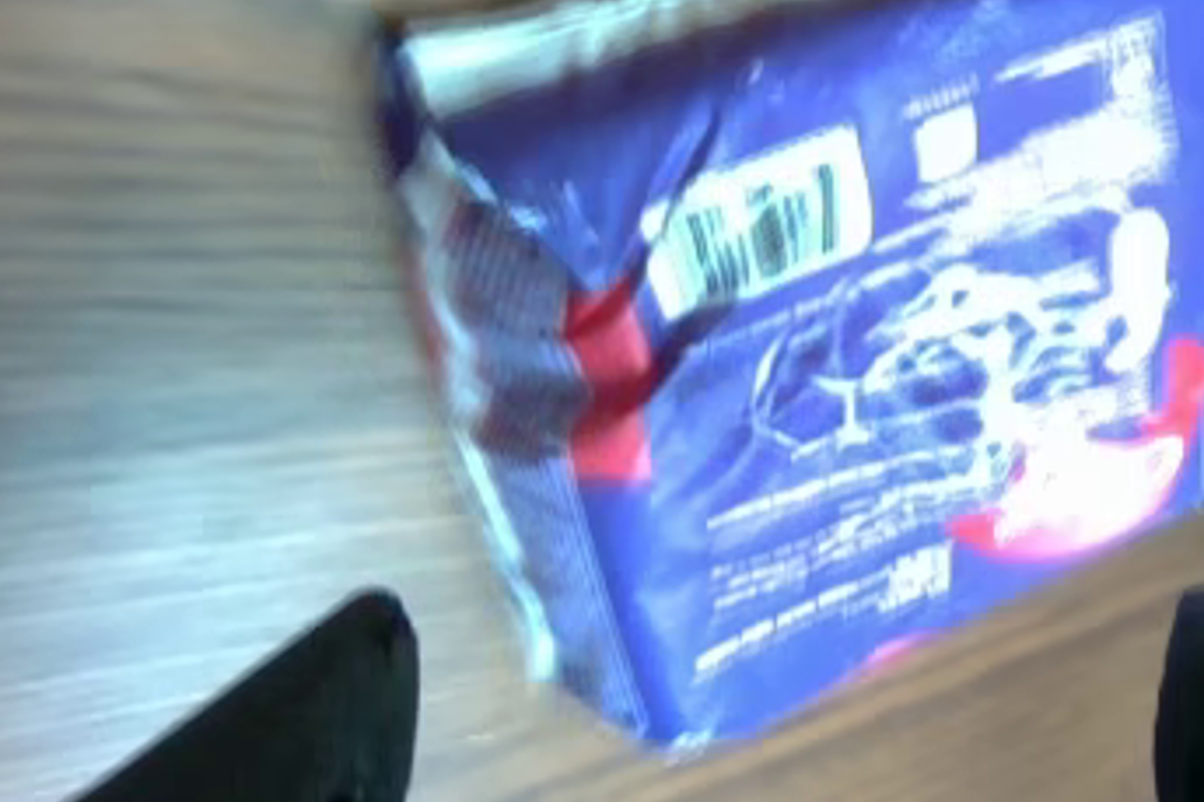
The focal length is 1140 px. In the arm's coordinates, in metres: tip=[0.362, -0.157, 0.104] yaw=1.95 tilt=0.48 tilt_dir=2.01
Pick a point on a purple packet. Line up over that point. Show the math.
Purple packet: pixel (813, 176)
Where the gripper would land: (522, 312)
Error right in the picture ≈ 0.037 m
Error up in the picture ≈ 0.018 m
Picture right, in the arm's axes = (cos(yaw), sin(yaw)) = (cos(1.95), sin(1.95)) = (-0.370, 0.929)
Picture up, in the arm's axes = (-sin(yaw), cos(yaw)) = (-0.929, -0.370)
Move = error right × picture right + error up × picture up = 0.037 × (-0.370, 0.929) + 0.018 × (-0.929, -0.370) = (-0.030, 0.028) m
New position = tip + move = (0.362, -0.157) + (-0.030, 0.028) = (0.332, -0.129) m
Length of the move = √((-0.030)² + 0.028²) = 0.041 m
Lined up before the move (within 0.02 m)? 0.041 ≥ 0.02, so no
